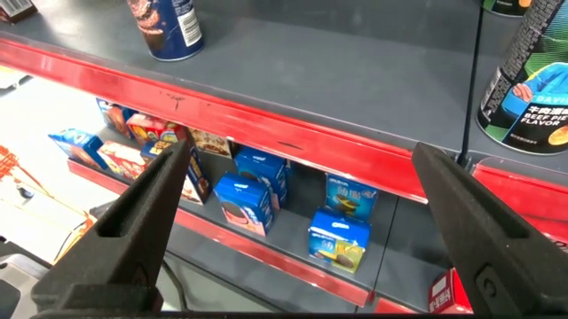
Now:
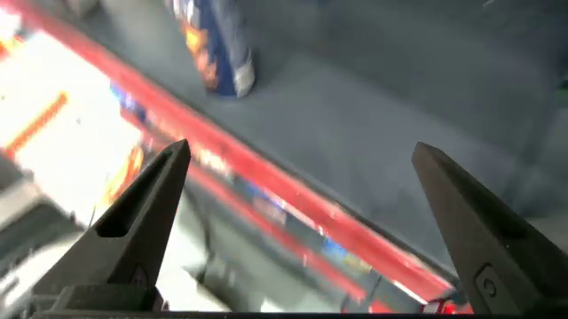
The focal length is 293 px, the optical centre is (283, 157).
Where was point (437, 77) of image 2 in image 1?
[377, 13]
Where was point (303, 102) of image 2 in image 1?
[255, 48]
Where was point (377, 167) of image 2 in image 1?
[340, 81]
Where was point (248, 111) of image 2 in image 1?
[198, 63]
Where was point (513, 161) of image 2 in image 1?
[466, 56]
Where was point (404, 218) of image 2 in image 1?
[379, 115]
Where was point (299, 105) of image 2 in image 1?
[251, 50]
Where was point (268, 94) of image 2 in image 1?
[218, 48]
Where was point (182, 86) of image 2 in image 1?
[126, 56]
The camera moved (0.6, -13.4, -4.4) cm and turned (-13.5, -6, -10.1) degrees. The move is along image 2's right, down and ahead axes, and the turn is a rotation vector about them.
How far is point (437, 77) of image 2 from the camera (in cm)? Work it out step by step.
Match in image 1: (377, 13)
Lens distortion: small
Without the rotation = (377, 13) rotated by (13.5, 6, 10.1) degrees = (467, -69)
Shift in y = -69 − 77 = -146 px
Pixels from centre = -69 − 157 = -226 px
Depth = (focal length × move down − pixels from centre × move ahead) ÷ shift = (293 × (-13.4) − (-226) × (-4.4)) ÷ (-146) = (-3926.2 − 994.4) ÷ (-146) = -4920.6 ÷ (-146) = 33.7 cm
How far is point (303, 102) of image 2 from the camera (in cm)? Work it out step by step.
Match in image 1: (255, 48)
Lens distortion: small
Without the rotation = (255, 48) rotated by (13.5, 6, 10.1) degrees = (313, -40)
Shift in y = -40 − 102 = -142 px
Pixels from centre = -40 − 157 = -197 px
Depth = (focal length × move down − pixels from centre × move ahead) ÷ shift = (293 × (-13.4) − (-197) × (-4.4)) ÷ (-142) = (-3926.2 − 866.8) ÷ (-142) = -4793 ÷ (-142) = 33.8 cm
